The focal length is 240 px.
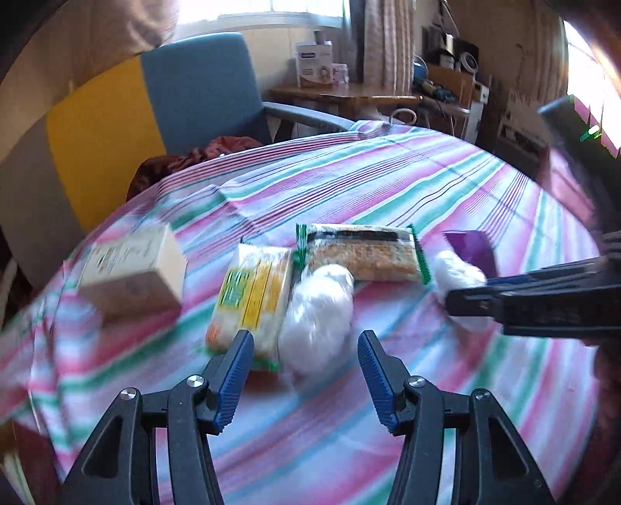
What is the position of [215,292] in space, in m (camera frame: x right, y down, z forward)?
(-0.075, 0.018, 0.189)

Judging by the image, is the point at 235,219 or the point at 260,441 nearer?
the point at 260,441

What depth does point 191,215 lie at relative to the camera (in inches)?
10.03

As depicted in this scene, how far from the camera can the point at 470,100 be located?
1.184m

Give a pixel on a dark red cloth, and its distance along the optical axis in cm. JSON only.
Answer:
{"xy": [186, 159], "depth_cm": 42.4}

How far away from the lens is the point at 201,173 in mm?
302

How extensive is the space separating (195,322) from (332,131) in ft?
1.794

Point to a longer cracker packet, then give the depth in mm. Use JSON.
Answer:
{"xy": [365, 253], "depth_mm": 180}

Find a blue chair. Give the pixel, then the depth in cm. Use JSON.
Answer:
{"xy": [202, 89], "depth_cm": 54.7}

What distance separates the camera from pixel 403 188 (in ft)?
0.916

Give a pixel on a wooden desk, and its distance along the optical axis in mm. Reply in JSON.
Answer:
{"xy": [342, 95], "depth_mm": 666}

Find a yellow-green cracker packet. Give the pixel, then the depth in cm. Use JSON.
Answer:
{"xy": [252, 295], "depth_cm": 16.3}

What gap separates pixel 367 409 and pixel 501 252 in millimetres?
223

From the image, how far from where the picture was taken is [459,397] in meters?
0.066

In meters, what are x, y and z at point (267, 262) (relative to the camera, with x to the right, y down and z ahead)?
(-0.029, -0.007, 0.183)

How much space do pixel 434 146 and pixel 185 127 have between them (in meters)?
0.701

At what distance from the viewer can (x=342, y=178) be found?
0.294 metres

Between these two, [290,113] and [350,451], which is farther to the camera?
[290,113]

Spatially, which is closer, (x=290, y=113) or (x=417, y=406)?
(x=417, y=406)

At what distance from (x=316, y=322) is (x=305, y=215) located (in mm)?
142

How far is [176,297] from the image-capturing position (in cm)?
17.3

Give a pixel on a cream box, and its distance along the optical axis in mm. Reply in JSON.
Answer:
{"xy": [134, 268], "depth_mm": 146}

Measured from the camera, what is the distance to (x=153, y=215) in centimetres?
25.8
